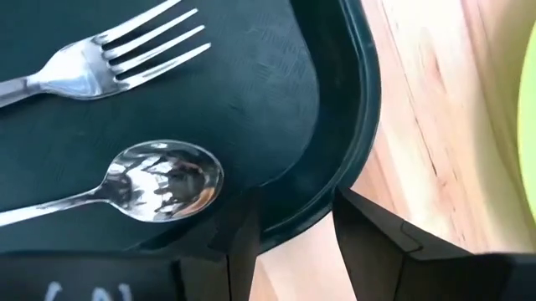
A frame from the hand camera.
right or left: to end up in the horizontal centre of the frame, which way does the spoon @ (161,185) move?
right
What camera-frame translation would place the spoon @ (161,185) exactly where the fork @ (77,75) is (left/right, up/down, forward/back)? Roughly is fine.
left by 4 cm; up by 4 cm; forward by 0 cm
